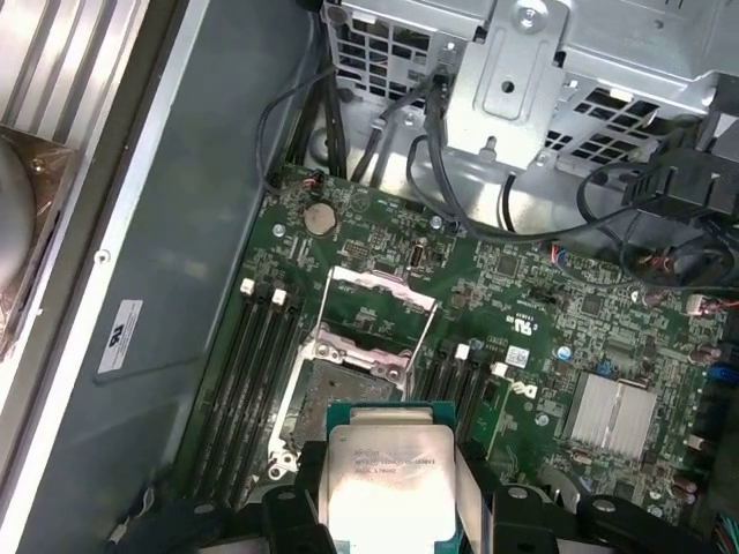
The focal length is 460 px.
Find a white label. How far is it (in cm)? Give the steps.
Location: (119, 337)
Opposite edges: (108, 371), (132, 300)
Apparent span = sqrt((132 - 108)^2 + (371 - 300)^2) = 75 px
Physical span: about 3.0 cm
Depth = focal length * physical span / apparent span = 460 * 3.0 / 75 = 18.4 cm
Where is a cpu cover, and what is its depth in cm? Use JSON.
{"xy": [382, 284], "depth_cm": 29.1}
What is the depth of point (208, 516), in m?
0.100
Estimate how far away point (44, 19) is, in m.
0.333
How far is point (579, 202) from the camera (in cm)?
28.3
